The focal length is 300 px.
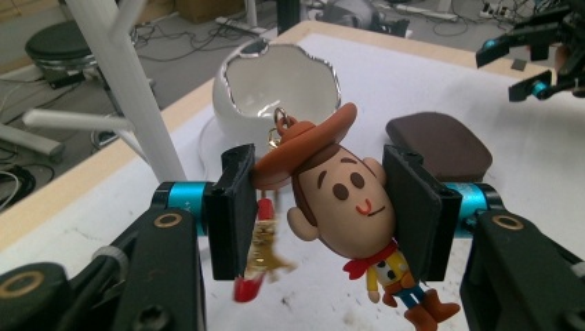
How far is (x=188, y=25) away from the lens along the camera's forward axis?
2.316 meters

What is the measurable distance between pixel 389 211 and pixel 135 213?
28.9 centimetres

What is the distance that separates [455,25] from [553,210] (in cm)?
242.8

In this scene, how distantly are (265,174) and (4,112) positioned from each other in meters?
2.032

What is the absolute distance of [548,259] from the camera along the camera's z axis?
56 mm

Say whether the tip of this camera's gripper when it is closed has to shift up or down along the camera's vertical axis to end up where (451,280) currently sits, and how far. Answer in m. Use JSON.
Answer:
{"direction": "down", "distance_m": 0.088}

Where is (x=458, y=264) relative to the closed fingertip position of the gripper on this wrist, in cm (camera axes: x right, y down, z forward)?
(13.4, 7.8, 14.4)

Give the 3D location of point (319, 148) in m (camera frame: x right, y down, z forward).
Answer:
(0.007, -0.005, 0.079)

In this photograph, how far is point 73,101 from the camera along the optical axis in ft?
5.109

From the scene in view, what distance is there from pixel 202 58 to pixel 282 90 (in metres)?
1.749

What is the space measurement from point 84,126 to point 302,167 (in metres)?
0.144

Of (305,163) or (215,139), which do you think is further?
(215,139)

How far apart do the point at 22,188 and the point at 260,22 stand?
182.4 centimetres

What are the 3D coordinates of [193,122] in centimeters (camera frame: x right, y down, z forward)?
(-13.3, -5.9, 40.4)

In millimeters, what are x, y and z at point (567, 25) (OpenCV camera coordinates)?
(303, -155, 329)

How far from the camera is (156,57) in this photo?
6.310 feet

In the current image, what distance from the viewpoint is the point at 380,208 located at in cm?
7.6

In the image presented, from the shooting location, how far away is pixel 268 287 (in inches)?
9.66

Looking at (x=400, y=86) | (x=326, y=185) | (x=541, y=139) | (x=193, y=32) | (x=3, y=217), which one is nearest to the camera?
(x=326, y=185)

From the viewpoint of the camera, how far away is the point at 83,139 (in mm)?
1339

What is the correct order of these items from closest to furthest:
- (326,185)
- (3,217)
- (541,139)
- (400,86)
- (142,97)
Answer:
(326,185), (142,97), (3,217), (541,139), (400,86)

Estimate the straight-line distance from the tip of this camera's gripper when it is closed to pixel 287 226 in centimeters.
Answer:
18.1

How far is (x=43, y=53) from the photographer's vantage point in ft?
2.792

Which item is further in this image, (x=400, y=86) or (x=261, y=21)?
(x=261, y=21)

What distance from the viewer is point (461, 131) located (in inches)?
13.54

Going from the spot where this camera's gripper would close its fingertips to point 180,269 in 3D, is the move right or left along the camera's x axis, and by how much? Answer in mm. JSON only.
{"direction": "left", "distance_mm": 30}
